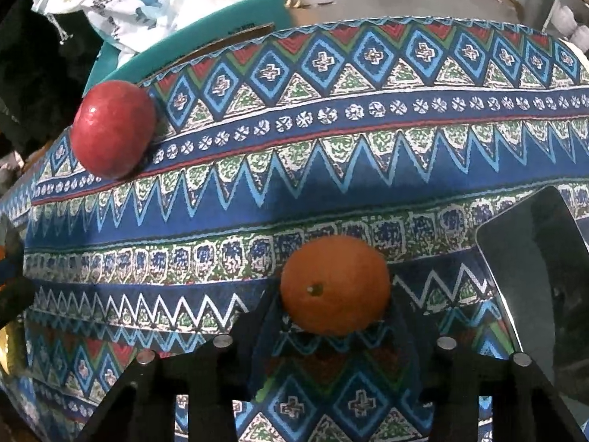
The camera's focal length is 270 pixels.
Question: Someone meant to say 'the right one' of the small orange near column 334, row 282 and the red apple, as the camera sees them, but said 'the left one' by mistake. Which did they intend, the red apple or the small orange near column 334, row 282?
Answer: the small orange

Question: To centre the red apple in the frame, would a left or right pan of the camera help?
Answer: left

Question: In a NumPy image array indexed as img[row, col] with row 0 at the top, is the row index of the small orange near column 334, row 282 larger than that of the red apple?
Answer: yes

